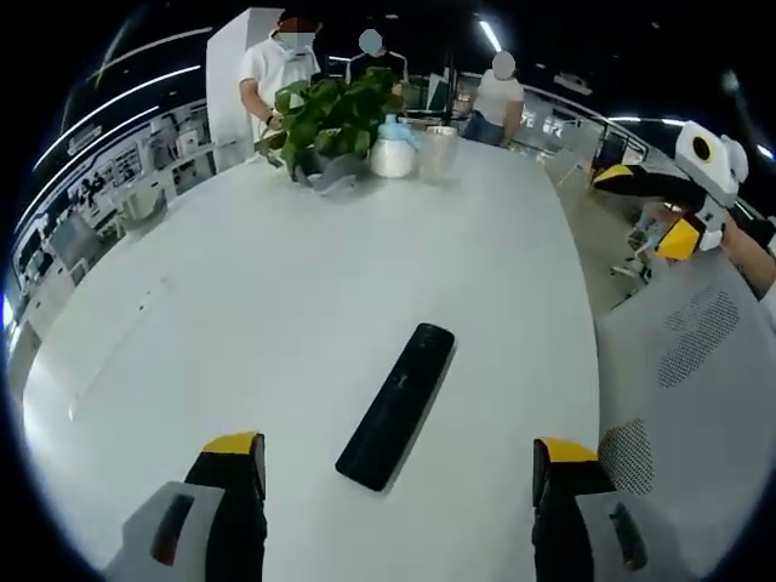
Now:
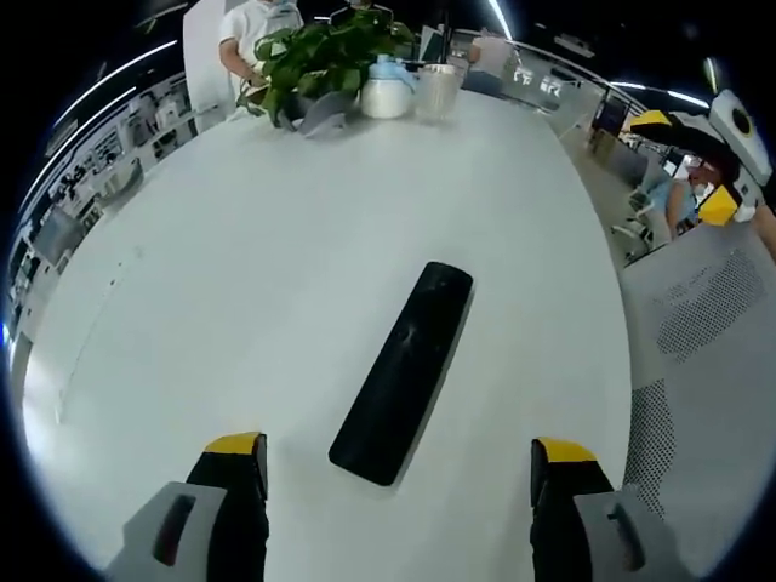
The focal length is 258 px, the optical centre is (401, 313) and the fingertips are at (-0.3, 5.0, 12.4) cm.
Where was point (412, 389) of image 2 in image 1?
[403, 420]
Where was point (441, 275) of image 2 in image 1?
[430, 334]
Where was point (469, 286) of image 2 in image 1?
[452, 343]
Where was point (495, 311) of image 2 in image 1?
[473, 361]
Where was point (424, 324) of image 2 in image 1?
[413, 373]
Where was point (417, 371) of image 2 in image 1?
[407, 407]
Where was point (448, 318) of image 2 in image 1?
[432, 369]
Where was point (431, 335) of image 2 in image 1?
[417, 382]
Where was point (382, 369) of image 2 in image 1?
[380, 403]
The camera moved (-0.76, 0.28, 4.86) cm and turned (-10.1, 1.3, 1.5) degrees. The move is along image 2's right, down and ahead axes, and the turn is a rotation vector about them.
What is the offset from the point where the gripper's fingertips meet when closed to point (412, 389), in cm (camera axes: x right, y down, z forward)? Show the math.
Match in image 1: (403, 420)
Lens distortion: too large to triangulate
Depth ≈ 13.9 cm
Right of the camera ≈ 0.7 cm
Down from the camera ≈ 4.3 cm
From the fingertips = (right, down, depth) − fingertips = (0.7, 4.3, 13.9) − (-0.3, 5.0, 12.4) = (1.0, -0.7, 1.5) cm
If I closed now, would that point be between the fingertips? maybe
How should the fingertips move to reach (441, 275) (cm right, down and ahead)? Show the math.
Match in image 1: (430, 334)
Lens distortion: small
With the camera's turn undone = (430, 334) rotated by (10.1, -1.3, -1.5) degrees = (424, 288)
Parallax in x = 424 − 441 = -17 px
Pixels from centre = 424 − 401 = 23 px
Depth = (focal length × move right − pixels from centre × move ahead) / parallax = (258 × (-0.76) − 23 × 4.86) / (-17) = (-196.08 − 111.78) / (-17) = -307.86 / (-17) = 18.1 cm
Right of the camera = (x − centre x) × depth / focal length = (441 − 401) × 18.1 / 258 = 2.8 cm
Down from the camera = (y − centre y) × depth / focal length = (275 − 313) × 18.1 / 258 = -2.7 cm
From the fingertips = (right, down, depth) − fingertips = (2.8, -2.7, 18.1) − (-0.3, 5.0, 12.4) = (3.1, -7.7, 5.7) cm
If I closed now, would that point be between the fingertips? no
